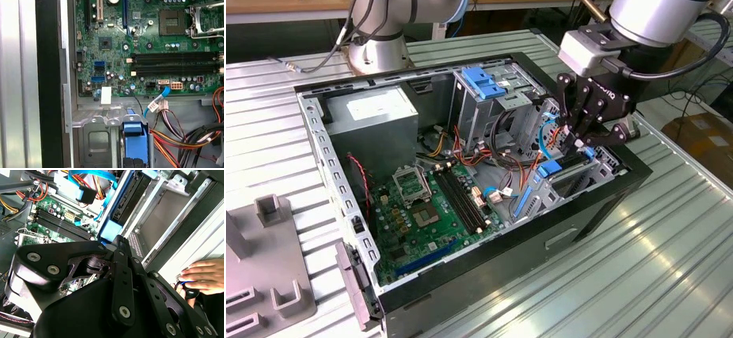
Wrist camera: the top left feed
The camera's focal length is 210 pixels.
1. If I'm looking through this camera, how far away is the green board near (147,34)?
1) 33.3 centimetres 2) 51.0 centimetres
1
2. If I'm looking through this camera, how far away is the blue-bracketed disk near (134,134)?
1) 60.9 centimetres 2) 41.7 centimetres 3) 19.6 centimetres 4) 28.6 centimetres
3
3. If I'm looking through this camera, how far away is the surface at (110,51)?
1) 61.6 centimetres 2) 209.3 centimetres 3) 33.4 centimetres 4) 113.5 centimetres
3
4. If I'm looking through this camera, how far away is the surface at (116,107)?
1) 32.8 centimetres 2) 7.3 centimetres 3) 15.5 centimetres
1
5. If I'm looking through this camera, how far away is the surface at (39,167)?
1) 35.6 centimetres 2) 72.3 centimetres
1
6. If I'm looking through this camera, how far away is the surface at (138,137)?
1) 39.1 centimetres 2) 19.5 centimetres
2
